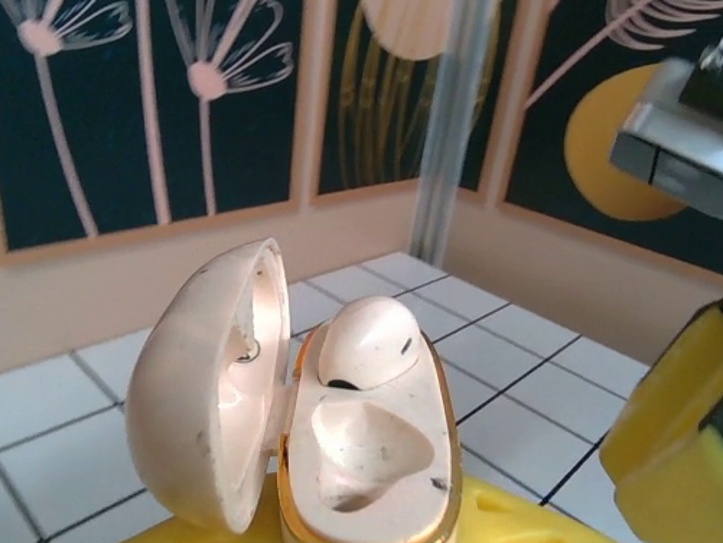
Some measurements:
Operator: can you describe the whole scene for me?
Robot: a scuffed white earbud charging case is in the foreground, with yellow parts below it and at the right edge. behind it is a surface of white square tiles with dark lines. the walls at the back have dark panels with pink and yellow plant and flower designs.
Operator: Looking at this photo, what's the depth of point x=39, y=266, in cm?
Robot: 48.7 centimetres.
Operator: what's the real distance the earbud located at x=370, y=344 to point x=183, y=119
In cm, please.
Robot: 51.1 centimetres.
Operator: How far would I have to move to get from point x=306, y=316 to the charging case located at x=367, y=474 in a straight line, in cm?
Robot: 59.3 centimetres.
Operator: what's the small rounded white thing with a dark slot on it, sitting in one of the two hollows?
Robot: it's a wireless earbud.
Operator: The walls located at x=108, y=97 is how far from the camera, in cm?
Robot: 48.2 centimetres.
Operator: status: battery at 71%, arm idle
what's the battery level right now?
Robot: 71%
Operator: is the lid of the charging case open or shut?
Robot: it's open
